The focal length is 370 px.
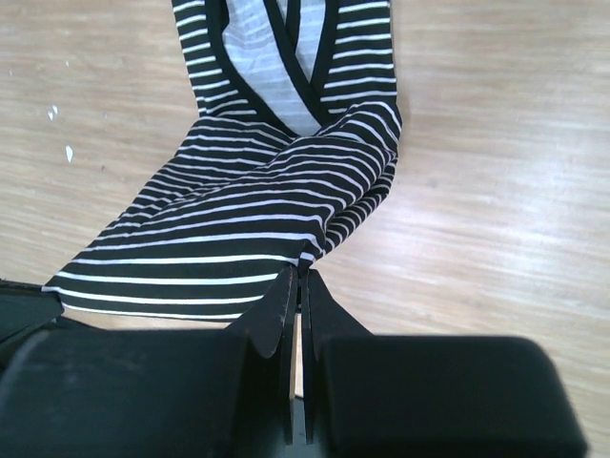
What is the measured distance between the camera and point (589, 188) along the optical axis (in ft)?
0.81

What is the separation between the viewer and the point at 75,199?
1.351 feet

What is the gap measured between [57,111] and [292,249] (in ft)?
1.16

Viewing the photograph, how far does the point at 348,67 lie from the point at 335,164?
9.4 cm

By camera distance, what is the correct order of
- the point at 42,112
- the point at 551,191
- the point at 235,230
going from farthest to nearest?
the point at 42,112, the point at 551,191, the point at 235,230

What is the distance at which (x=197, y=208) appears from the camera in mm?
208

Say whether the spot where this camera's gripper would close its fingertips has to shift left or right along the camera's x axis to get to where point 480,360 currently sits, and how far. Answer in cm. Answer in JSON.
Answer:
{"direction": "right", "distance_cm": 1.8}

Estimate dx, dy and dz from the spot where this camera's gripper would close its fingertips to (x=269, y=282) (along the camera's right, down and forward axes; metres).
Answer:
(-0.013, 0.005, 0.012)

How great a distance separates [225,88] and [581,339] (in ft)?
1.10

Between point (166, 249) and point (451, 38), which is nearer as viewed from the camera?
point (166, 249)

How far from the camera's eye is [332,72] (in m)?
0.27

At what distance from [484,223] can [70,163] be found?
41.0 cm

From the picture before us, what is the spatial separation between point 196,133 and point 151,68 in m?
0.09

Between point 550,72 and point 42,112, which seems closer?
point 550,72

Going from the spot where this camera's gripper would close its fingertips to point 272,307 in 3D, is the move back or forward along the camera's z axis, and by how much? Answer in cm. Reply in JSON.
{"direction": "back", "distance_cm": 5.3}

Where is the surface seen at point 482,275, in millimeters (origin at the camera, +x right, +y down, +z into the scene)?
(138, 36, 290)

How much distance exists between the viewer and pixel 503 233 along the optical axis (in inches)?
10.80

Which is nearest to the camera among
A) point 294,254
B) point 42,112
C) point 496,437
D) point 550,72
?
point 496,437

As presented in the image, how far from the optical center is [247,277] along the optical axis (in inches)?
6.62

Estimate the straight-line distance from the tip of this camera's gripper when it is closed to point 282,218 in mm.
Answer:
37

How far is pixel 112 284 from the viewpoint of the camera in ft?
0.65

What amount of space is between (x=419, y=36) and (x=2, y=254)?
0.56 metres

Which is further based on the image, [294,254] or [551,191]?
[551,191]

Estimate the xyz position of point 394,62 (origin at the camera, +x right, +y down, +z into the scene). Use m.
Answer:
(0.062, -0.117, 0.261)

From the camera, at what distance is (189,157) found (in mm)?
281

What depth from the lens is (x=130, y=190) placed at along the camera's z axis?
0.38 m

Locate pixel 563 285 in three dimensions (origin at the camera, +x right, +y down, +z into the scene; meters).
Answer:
(0.190, 0.042, 0.272)
